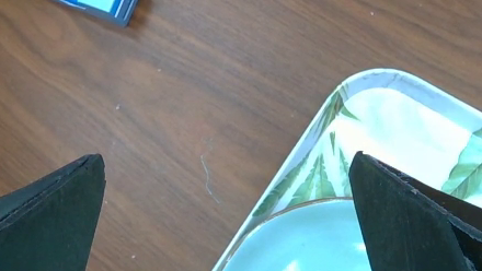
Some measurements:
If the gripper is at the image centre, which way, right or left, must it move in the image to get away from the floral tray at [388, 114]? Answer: left
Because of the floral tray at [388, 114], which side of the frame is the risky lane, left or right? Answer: right
